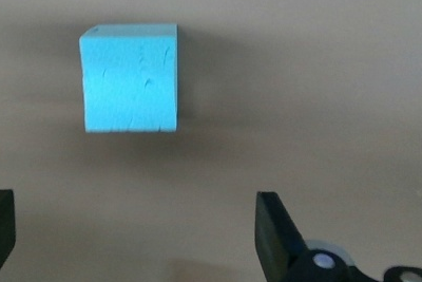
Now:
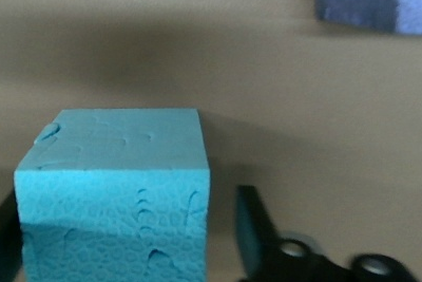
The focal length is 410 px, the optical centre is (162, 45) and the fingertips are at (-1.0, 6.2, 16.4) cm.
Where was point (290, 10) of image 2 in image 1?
out of view
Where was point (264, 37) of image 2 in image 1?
out of view
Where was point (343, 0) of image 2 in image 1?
out of view
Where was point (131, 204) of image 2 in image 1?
[136, 56]
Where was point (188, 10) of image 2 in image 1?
out of view
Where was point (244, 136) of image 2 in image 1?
[205, 41]
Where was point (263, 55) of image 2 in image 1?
out of view
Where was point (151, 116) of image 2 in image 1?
[149, 26]
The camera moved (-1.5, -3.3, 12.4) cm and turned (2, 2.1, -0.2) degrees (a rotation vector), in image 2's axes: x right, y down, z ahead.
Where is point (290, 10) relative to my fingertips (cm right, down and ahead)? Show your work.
Same point in image 1: out of view, so can't triangulate
Depth by eye ~ 17.4 cm
Right of the camera = (x - centre x) * depth / focal length = (290 - 162) * 17.4 / 410 = 5.4 cm
Down from the camera = (y - centre y) * depth / focal length = (10 - 45) * 17.4 / 410 = -1.5 cm
From the fingertips = (right, down, depth) - fingertips = (5.4, -1.5, 17.4) - (-1.0, 6.2, 16.4) = (6.4, -7.7, 1.0) cm
If I closed now, would that point be between the fingertips? no
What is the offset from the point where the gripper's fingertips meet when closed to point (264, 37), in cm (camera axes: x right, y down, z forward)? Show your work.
Same point in image 1: out of view, so can't triangulate
Depth by eye ~ 17.6 cm
Right of the camera = (x - centre x) * depth / focal length = (264 - 162) * 17.6 / 410 = 4.4 cm
Down from the camera = (y - centre y) * depth / focal length = (37 - 45) * 17.6 / 410 = -0.3 cm
From the fingertips = (right, down, depth) - fingertips = (4.4, -0.3, 17.6) - (-1.0, 6.2, 16.4) = (5.4, -6.5, 1.2) cm
If I closed now, would that point be between the fingertips? no
